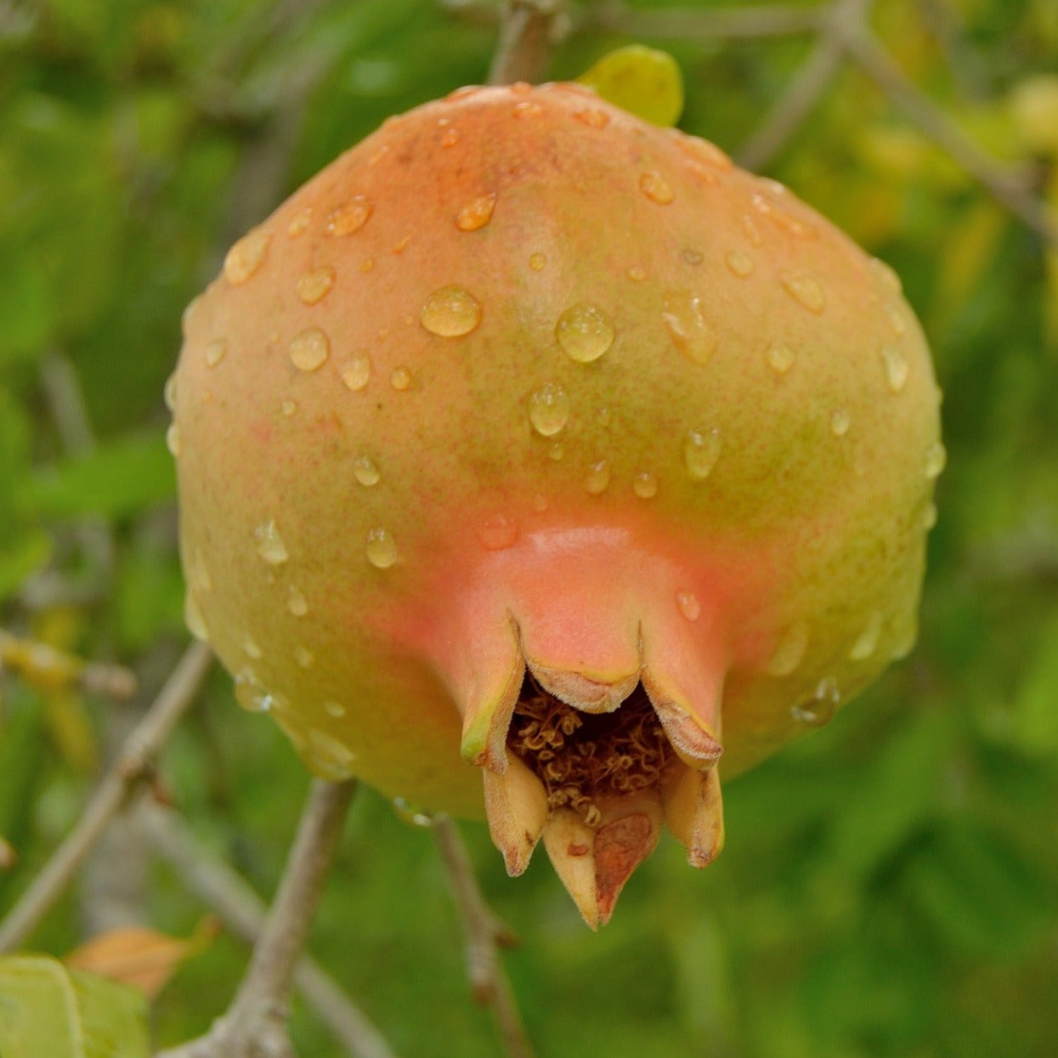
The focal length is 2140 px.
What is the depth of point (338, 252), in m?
0.22
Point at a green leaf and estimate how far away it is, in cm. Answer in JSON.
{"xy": [107, 480], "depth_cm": 35.1}
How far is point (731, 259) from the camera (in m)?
0.22
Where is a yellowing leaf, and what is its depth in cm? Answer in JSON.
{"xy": [141, 955], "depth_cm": 29.4}
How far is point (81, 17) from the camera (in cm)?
40.5
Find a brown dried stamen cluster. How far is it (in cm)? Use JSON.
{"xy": [590, 749], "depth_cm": 21.5}
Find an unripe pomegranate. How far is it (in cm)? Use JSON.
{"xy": [551, 472], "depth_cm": 21.0}
